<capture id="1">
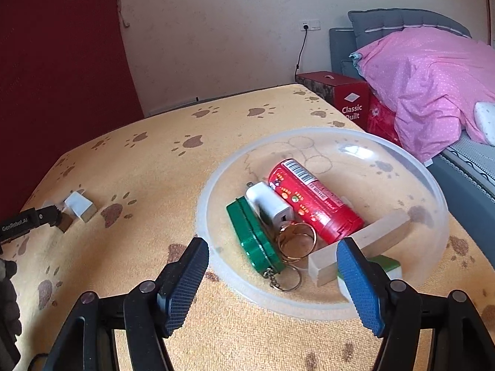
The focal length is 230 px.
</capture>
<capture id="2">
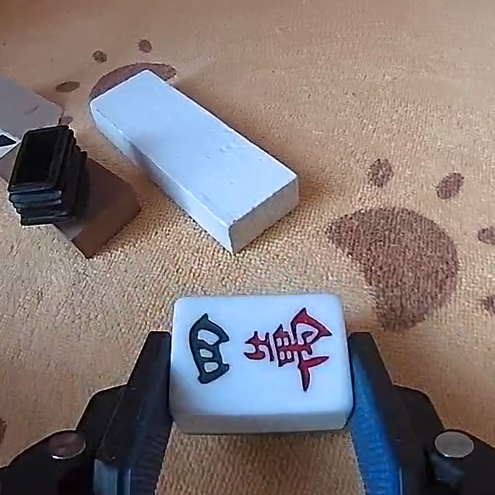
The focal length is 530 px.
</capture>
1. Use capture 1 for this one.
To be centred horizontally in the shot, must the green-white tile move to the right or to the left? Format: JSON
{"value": "left"}
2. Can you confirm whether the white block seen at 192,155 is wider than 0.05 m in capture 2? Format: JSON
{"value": false}
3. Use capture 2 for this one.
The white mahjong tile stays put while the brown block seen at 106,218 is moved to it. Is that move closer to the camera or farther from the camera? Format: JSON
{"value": "closer"}
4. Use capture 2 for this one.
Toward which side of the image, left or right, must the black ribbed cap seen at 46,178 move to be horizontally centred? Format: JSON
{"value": "right"}
